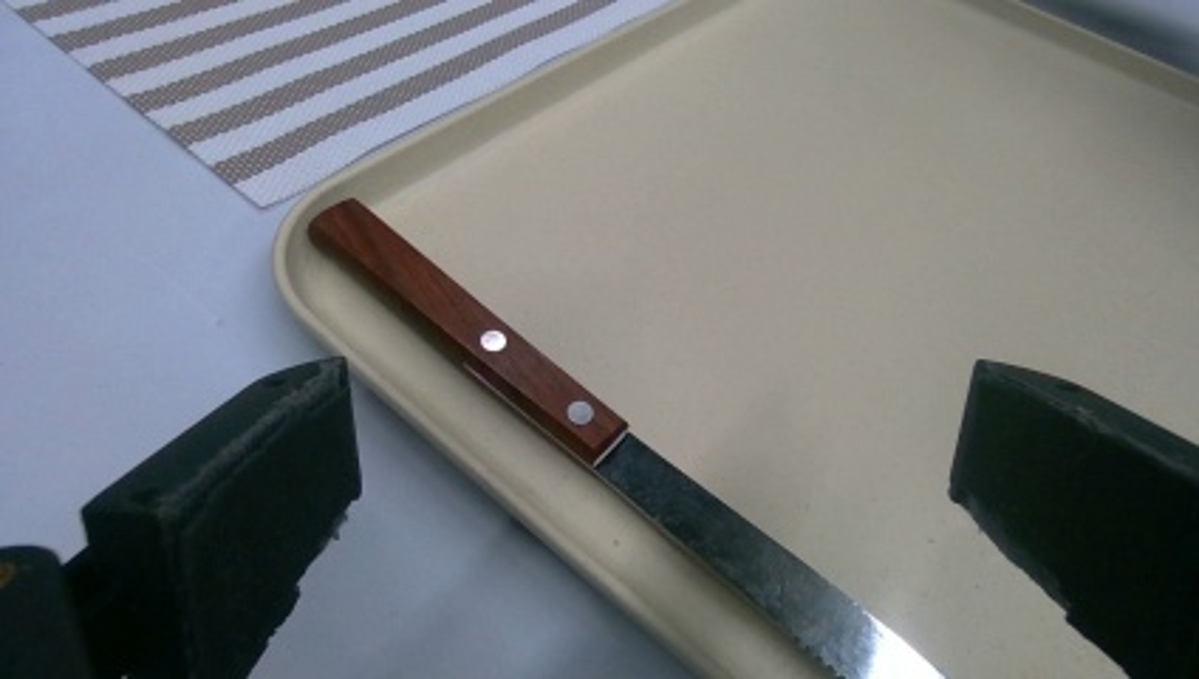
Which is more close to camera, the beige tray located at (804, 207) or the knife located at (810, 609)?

the knife

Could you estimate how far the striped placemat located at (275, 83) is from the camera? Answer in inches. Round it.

roughly 8in

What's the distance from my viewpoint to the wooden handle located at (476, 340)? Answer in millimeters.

roughly 146mm

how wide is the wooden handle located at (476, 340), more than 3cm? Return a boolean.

false

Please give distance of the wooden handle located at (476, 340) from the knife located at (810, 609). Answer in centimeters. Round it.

roughly 9cm

